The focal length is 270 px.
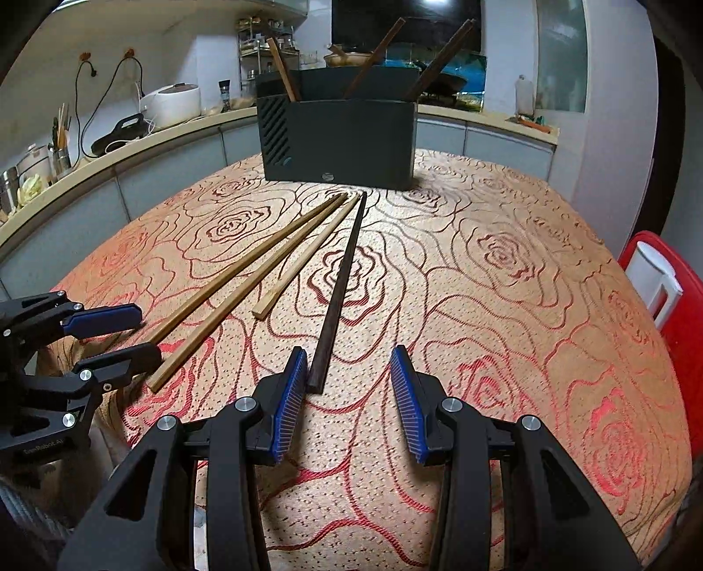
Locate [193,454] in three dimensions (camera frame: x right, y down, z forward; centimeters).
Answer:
(-4.8, 5.1, 6.1)

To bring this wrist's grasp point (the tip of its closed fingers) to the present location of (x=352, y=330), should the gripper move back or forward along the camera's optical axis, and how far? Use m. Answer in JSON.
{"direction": "forward", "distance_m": 0.020}

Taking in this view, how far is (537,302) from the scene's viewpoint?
163 mm

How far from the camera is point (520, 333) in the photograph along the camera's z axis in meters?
0.143

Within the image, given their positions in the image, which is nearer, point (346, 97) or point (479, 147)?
point (346, 97)

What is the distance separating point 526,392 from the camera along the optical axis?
0.112m

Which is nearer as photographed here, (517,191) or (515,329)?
(515,329)

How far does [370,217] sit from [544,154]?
1.031 meters

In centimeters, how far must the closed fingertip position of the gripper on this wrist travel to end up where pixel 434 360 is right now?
4.3

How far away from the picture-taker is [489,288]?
0.175m

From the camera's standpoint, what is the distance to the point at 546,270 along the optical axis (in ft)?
0.637

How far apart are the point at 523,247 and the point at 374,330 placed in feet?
0.602

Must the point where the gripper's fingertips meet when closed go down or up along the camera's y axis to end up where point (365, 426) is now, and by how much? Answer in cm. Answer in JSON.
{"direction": "down", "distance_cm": 2.3}

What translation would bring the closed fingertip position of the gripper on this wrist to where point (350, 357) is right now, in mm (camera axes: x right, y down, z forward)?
(0, -1, 6)

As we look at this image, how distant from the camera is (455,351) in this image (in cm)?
13.6

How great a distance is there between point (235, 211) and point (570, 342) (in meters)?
0.338

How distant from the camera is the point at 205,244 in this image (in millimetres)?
225

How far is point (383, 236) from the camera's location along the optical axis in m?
0.228

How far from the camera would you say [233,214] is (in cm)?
27.5

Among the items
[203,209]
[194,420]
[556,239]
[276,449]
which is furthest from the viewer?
[203,209]

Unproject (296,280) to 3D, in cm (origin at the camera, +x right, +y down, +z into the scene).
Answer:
(-3.6, -0.6, 18.4)

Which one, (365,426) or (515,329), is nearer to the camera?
(365,426)

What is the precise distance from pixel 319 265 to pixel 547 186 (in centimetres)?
52.4

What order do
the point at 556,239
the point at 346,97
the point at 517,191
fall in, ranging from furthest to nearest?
the point at 517,191
the point at 346,97
the point at 556,239

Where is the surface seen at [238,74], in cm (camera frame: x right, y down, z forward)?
(-61.1, -118.2, 105.5)

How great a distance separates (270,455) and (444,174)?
43.6 cm

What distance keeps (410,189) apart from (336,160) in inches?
3.98
